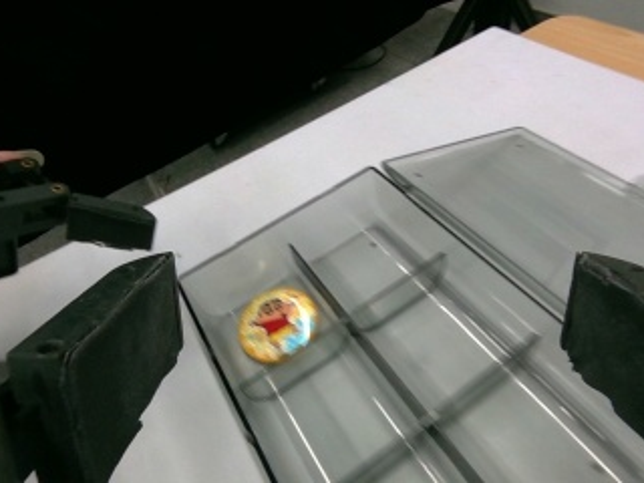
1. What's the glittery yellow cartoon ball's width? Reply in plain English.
The glittery yellow cartoon ball is roughly 4.3 cm across.
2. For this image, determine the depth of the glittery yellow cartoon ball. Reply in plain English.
The estimated depth of the glittery yellow cartoon ball from the camera is 23.3 cm.
